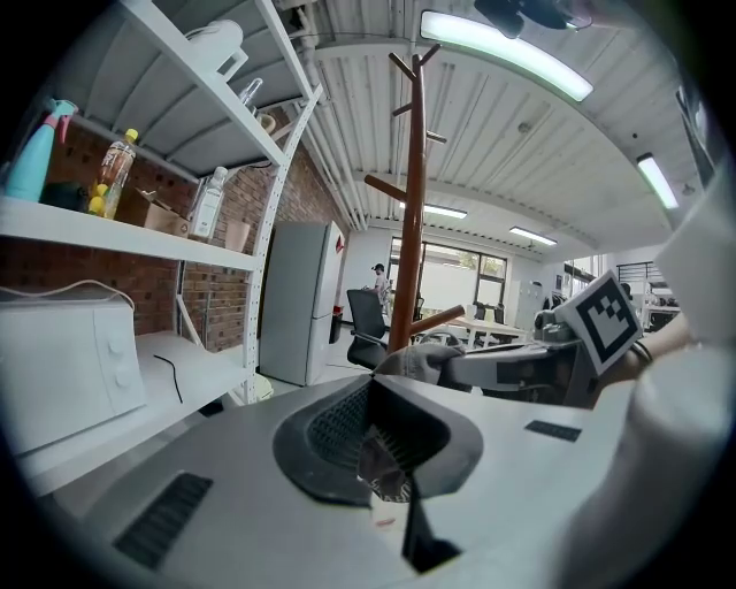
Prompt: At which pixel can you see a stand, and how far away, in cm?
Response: column 412, row 208, 25 centimetres

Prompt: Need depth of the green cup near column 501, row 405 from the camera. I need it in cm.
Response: I can't answer that: there isn't a green cup in the photo.

